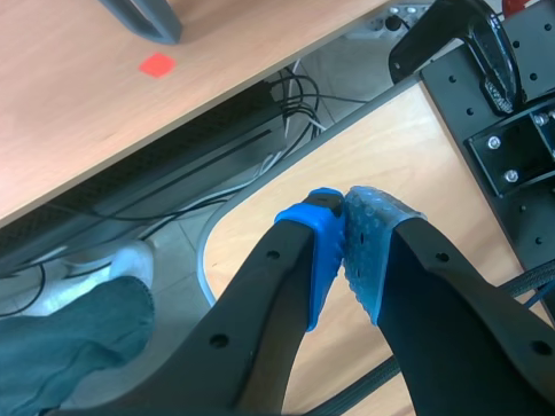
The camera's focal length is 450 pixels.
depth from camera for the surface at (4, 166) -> 15.4 inches
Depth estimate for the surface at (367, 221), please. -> 4.4 inches
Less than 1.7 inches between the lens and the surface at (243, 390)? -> Nope
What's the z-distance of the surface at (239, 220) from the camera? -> 14.6 inches
